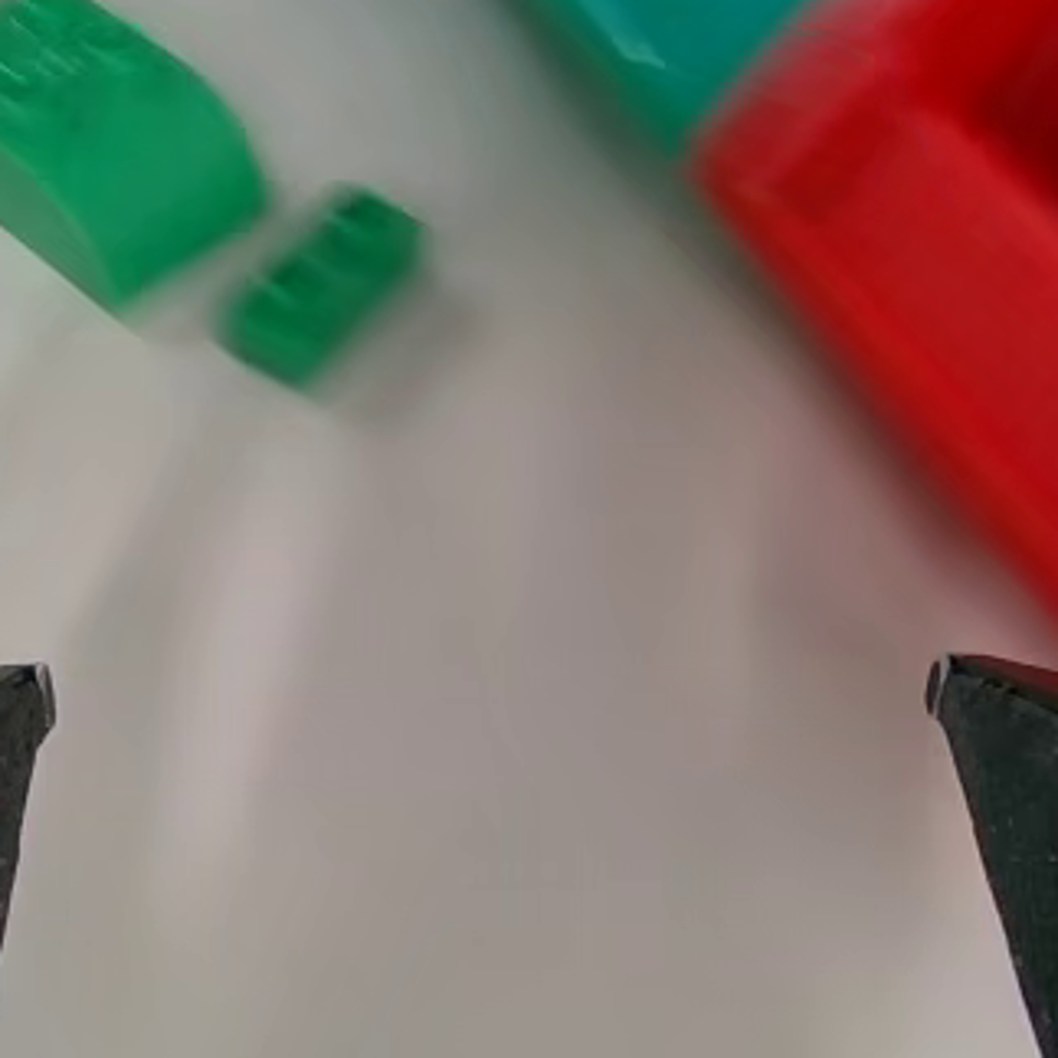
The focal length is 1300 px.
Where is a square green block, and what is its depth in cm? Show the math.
Location: (293, 322)
Edges: (288, 249), (365, 326)
Span in the image = sqrt((365 - 288)^2 + (326 - 249)^2) = 109 px
True span ≈ 1.7 cm
Distance from the camera = focal length * true span / span in the image = 1300 * 1.7 / 109 = 20.3 cm
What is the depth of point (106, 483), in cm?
18.0
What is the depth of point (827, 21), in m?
0.167
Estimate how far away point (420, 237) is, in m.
0.199
